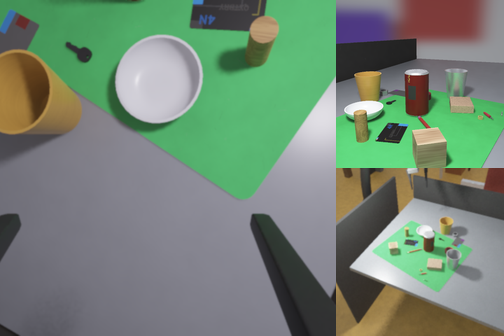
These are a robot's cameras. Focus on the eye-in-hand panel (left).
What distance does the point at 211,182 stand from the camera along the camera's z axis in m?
0.358

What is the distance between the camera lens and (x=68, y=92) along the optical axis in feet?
1.125

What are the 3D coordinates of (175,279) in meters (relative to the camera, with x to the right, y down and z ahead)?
(0.009, 0.134, 0.361)

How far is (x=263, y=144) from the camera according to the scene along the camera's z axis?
348mm

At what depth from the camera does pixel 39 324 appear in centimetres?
38.9

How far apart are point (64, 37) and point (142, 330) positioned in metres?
0.389

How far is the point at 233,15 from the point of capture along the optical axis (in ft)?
1.174

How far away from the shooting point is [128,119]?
0.377 m

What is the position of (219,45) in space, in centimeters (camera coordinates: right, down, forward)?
(6.1, -14.6, 36.0)

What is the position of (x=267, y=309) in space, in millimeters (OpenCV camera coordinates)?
(113, 160, 342)

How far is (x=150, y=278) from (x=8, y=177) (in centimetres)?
23.4

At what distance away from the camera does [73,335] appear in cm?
38.1

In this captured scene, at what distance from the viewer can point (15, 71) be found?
0.332 meters

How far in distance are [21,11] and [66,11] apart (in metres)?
0.069

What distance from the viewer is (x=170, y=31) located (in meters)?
0.371

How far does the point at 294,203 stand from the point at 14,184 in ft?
1.172

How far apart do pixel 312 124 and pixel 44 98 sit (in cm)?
33.2
